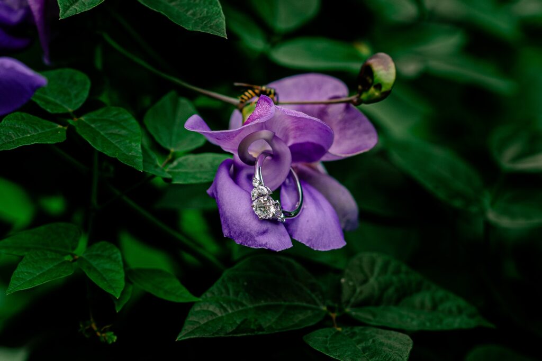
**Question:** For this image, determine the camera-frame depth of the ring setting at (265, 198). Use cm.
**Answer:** The camera is 21.1cm from the ring setting at (265, 198).

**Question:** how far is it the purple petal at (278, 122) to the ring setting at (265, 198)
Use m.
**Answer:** Just about 0.024m.

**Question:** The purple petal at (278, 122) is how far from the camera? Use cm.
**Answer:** Close to 22.0cm.

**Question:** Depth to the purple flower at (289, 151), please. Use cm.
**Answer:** The camera is 22.5cm from the purple flower at (289, 151).

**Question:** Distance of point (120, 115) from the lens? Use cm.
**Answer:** The camera is 22.5cm from point (120, 115).

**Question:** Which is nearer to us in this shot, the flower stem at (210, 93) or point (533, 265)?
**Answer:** the flower stem at (210, 93)

